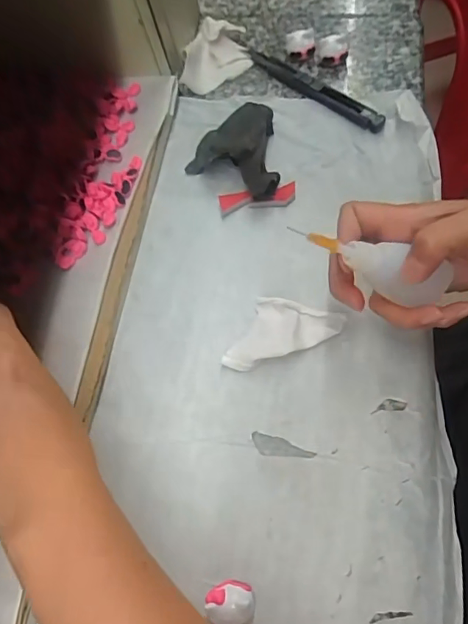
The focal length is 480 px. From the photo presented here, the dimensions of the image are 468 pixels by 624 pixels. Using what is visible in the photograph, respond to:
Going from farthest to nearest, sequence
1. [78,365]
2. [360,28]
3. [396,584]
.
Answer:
[360,28] > [78,365] > [396,584]

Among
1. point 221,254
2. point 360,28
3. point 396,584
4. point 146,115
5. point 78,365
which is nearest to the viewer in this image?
point 396,584

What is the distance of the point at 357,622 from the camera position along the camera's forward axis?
0.246m

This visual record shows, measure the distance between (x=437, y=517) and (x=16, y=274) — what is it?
1.048ft

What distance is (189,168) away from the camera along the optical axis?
40.1cm

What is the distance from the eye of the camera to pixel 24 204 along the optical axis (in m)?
0.368

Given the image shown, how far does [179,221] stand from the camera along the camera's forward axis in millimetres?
384

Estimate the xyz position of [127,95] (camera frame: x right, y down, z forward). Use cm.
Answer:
(-8.4, -17.4, 41.9)

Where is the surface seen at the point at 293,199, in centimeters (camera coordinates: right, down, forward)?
(4.7, -8.5, 37.6)

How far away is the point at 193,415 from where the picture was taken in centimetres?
31.4

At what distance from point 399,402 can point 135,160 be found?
10.27 inches

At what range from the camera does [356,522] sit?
269mm

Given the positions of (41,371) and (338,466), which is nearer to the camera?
(41,371)

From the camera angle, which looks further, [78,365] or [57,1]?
[57,1]

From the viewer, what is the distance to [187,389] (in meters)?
0.322

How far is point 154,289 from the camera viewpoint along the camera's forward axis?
1.193 ft

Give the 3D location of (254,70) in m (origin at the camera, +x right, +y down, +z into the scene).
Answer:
(0.020, -0.212, 0.447)

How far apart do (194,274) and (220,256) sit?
0.024m

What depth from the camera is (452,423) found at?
37.9cm

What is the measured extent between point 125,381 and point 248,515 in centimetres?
12.2

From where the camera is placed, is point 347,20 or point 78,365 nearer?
point 78,365

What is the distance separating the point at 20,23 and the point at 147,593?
16.72 inches

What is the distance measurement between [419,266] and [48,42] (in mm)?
349
